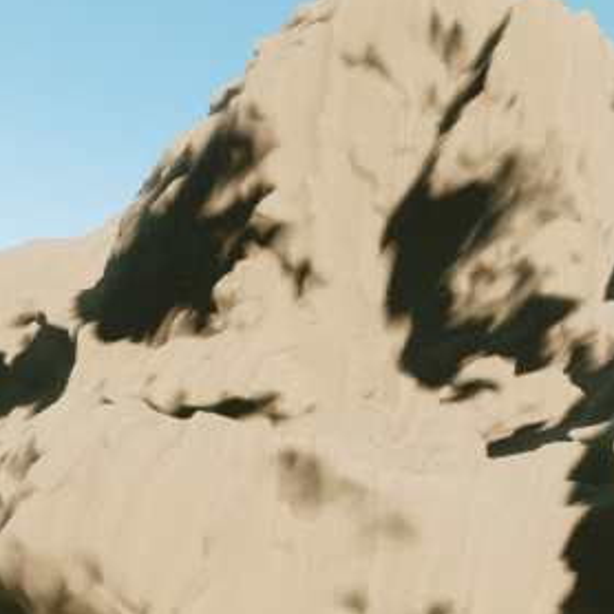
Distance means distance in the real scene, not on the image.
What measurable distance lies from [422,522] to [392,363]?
12314 mm

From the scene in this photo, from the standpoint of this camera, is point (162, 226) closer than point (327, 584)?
No

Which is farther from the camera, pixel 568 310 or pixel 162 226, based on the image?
pixel 568 310

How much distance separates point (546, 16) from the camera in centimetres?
3214

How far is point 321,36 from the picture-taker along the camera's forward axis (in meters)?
29.6

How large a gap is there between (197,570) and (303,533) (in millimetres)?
3423

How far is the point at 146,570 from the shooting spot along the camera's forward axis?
20865 mm

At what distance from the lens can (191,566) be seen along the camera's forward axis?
21.1 m

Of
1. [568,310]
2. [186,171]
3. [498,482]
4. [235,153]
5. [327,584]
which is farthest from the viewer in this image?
[568,310]

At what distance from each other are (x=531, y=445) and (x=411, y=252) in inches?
558

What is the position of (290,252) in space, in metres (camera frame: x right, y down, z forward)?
(-0.55, -1.99, 27.88)

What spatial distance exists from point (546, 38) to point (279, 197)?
13.6m

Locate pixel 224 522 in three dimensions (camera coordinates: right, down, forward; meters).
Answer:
(-2.52, 6.74, 21.60)

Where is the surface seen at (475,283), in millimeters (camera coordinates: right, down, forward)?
(7902, -981, 32515)

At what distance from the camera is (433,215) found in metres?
30.2

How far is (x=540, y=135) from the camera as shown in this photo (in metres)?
29.2

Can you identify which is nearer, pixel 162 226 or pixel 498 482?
pixel 498 482

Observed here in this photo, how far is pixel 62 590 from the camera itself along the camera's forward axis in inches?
853

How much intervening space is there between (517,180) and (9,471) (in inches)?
918

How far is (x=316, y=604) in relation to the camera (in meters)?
21.8

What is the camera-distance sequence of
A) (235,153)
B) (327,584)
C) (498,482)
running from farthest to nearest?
(235,153), (498,482), (327,584)

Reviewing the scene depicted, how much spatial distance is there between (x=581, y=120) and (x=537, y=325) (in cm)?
988

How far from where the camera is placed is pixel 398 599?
2075 centimetres
